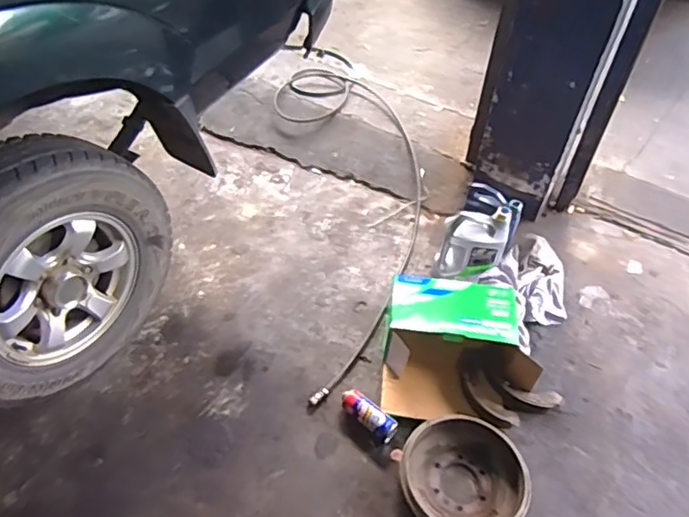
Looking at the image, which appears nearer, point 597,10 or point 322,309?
point 597,10

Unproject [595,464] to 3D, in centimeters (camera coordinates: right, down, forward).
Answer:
(72.1, 59.3, 173.2)

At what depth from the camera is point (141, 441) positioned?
1678 mm

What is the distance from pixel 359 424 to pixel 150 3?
1332 mm

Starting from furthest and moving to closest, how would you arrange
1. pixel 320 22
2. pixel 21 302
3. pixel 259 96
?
1. pixel 259 96
2. pixel 320 22
3. pixel 21 302

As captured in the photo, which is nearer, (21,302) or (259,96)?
(21,302)

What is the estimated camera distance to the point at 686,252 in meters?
2.269

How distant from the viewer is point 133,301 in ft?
5.316

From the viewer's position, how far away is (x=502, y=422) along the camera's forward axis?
1.749m

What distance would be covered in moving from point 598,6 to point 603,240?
2.976ft

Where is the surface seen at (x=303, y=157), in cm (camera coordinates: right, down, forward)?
(-18.0, -43.9, 251.8)

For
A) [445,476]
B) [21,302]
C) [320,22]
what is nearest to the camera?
[21,302]

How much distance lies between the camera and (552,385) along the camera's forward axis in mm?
1876

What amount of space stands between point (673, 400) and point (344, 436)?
1.012 metres

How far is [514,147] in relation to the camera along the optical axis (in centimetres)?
215.3

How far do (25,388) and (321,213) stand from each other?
1.251 m

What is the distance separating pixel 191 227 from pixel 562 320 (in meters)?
1.406

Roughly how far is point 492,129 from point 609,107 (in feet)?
1.255

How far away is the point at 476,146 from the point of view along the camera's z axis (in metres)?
2.290

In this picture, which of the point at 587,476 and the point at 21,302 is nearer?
the point at 21,302

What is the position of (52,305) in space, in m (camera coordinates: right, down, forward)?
(-0.725, 0.117, 1.401)

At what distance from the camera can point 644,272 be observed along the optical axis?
2197 mm

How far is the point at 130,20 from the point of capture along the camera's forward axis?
1.564 meters
